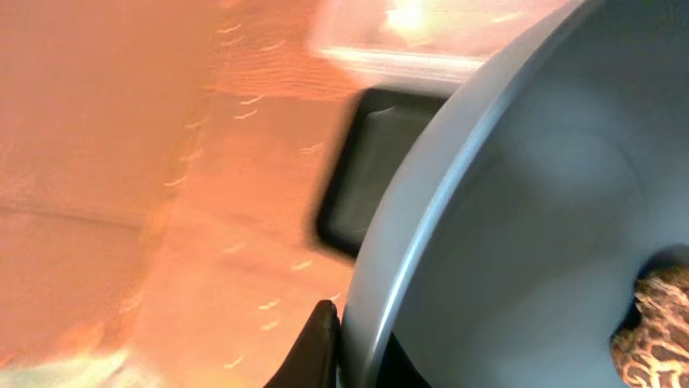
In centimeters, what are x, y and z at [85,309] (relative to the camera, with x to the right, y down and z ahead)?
(-40.7, 18.0, 53.8)

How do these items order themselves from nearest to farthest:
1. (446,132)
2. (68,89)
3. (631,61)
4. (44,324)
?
(446,132), (631,61), (68,89), (44,324)

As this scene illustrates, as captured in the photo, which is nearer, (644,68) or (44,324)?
(644,68)

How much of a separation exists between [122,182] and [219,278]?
217 mm

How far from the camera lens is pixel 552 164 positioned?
116mm

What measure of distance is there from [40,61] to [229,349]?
0.427 metres

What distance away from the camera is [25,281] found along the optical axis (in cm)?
47.2

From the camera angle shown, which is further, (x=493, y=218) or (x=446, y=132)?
(x=493, y=218)

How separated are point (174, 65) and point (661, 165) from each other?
1.986ft

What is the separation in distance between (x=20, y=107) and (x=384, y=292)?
54.8 centimetres

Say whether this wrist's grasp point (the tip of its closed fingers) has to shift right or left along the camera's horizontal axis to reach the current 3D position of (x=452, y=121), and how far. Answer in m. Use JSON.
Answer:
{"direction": "right", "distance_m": 0.023}

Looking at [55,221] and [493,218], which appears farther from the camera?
[55,221]

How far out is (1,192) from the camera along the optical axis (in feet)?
1.398

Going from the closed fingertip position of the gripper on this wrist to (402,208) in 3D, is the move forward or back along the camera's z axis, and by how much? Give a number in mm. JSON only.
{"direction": "back", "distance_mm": 21}

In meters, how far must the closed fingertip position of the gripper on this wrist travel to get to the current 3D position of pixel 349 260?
0.306

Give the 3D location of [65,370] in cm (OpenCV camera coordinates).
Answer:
(-43.4, 27.1, 53.3)

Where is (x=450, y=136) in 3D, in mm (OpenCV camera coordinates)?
(21, -12, 70)

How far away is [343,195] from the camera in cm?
41.8

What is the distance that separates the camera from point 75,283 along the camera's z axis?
520 millimetres

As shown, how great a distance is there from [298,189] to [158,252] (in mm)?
298

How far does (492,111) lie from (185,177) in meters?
0.605

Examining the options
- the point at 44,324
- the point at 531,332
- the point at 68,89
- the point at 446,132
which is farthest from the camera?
the point at 44,324

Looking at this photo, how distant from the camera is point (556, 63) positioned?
95 millimetres

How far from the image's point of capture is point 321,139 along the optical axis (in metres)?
0.457

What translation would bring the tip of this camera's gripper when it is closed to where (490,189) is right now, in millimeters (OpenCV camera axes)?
(47, -35, 17)

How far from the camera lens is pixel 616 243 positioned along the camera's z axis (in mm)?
133

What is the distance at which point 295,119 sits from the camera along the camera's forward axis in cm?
49.0
